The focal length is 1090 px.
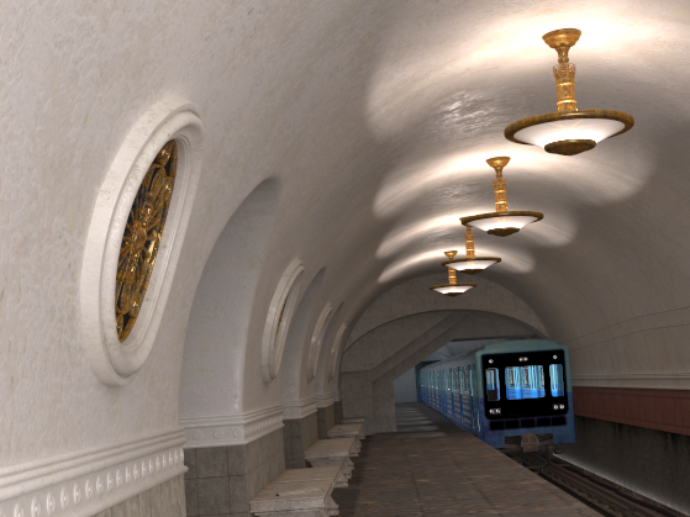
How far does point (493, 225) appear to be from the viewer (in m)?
13.0

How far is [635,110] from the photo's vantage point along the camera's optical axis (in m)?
10.4

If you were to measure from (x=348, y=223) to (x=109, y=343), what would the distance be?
335 inches

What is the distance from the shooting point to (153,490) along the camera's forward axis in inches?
214

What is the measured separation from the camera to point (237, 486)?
886 centimetres

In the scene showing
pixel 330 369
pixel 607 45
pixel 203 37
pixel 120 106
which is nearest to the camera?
pixel 120 106

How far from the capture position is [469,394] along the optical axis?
1070 inches

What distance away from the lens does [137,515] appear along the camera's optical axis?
5051 mm

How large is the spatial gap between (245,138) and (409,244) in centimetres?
1375

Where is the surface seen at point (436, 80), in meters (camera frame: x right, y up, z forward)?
(0.75, 1.44, 8.92)

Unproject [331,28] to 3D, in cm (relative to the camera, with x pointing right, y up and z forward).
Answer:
(-7, 126, 611)

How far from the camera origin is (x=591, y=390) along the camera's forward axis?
2306 centimetres

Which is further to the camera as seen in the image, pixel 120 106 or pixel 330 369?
pixel 330 369

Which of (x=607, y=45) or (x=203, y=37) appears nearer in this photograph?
(x=203, y=37)

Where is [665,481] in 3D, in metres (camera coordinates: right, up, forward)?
(5.29, -3.68, 17.56)

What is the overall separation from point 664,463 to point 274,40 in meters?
14.1

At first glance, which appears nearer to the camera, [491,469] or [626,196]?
[626,196]

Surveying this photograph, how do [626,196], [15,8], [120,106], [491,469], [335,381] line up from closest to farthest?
[15,8], [120,106], [626,196], [491,469], [335,381]

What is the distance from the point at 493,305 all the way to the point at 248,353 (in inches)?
741

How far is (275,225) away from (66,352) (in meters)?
4.57

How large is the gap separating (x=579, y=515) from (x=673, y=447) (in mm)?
7405

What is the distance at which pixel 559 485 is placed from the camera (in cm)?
2298

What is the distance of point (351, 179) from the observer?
10.5 m
